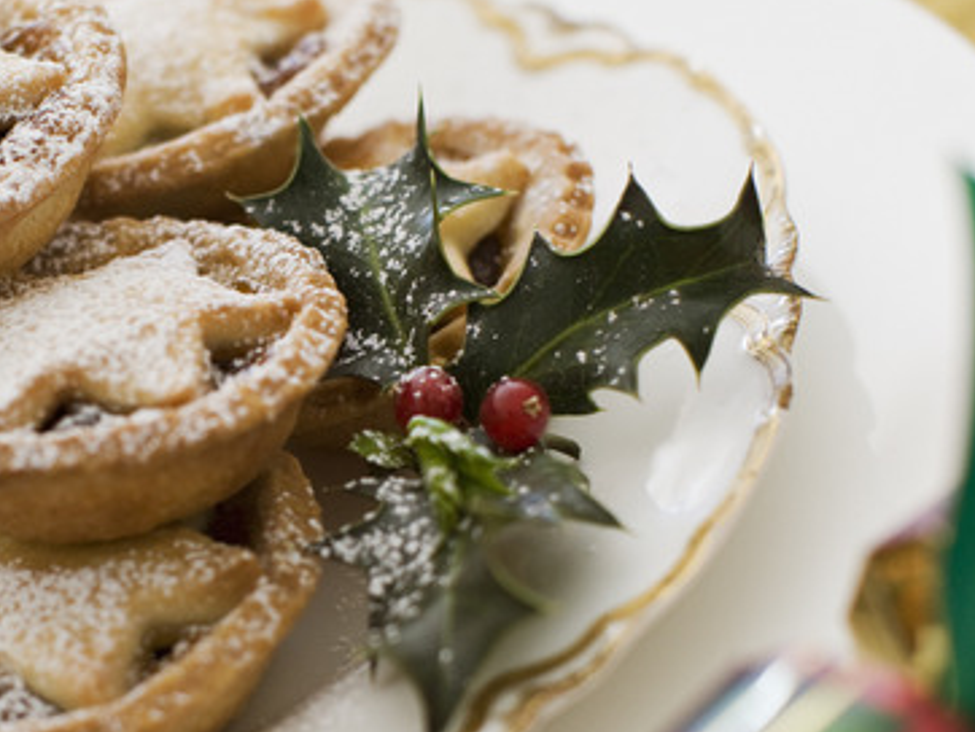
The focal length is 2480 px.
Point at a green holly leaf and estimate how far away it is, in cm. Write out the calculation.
Location: (618, 302)
Edges: (456, 372), (763, 238)
Apparent size = √((763 − 456)² + (372 − 238)²) = 335 px
True size ≈ 4.6 cm
Distance = focal length × true size ÷ apparent size = 2480 × 4.6 ÷ 335 = 34.1 cm
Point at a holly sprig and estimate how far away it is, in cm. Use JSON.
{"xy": [510, 340], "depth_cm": 34.5}
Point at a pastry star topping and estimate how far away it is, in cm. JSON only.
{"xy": [87, 343], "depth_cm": 33.6}
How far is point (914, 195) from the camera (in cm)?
36.9
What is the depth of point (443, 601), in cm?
31.0
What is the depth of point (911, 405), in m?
0.34
